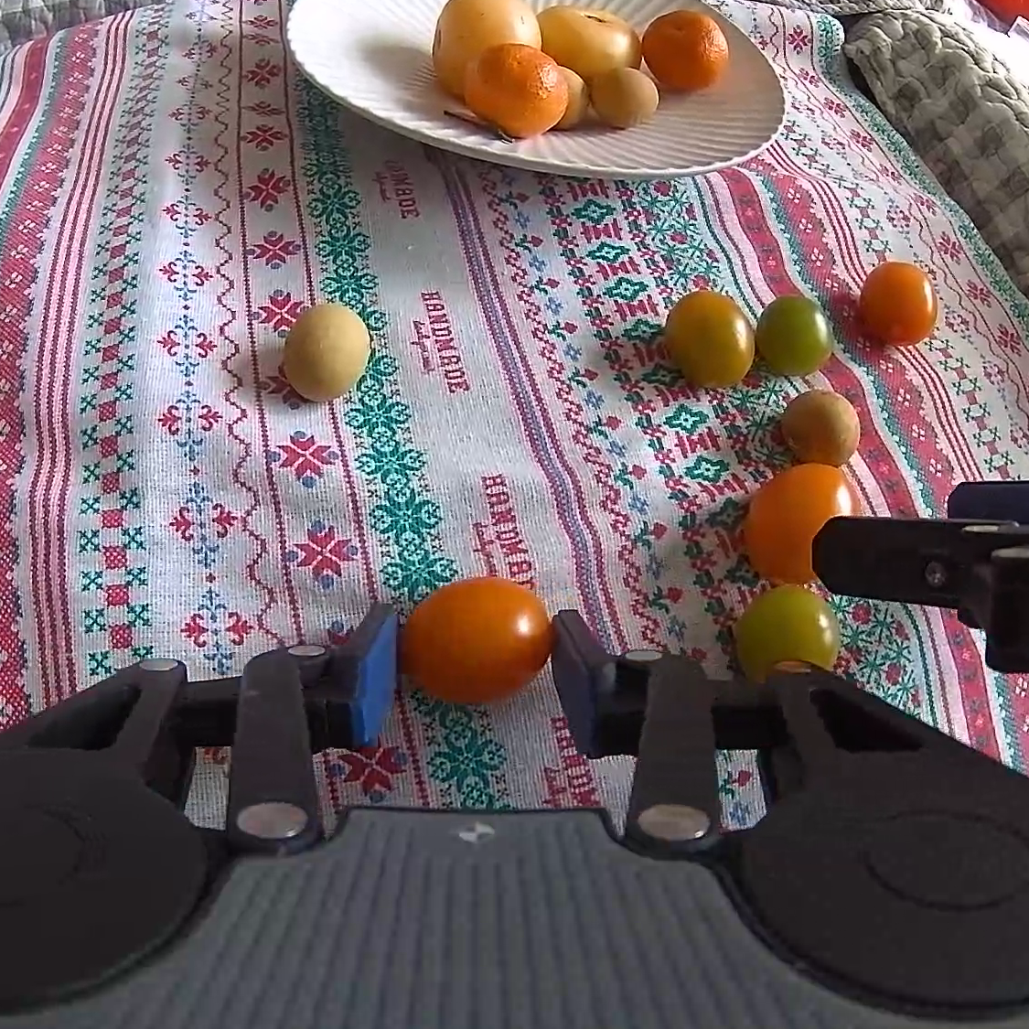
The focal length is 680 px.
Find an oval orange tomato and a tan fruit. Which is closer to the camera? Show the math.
Oval orange tomato: at (477, 641), depth: about 14.2 cm
Tan fruit: at (328, 350), depth: about 18.6 cm
Compare the depths: 14.2 < 18.6
Answer: oval orange tomato
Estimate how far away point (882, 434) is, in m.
0.213
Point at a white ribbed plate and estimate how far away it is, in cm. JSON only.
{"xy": [349, 51], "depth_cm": 23.5}
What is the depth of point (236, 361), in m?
0.198
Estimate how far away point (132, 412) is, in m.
0.179
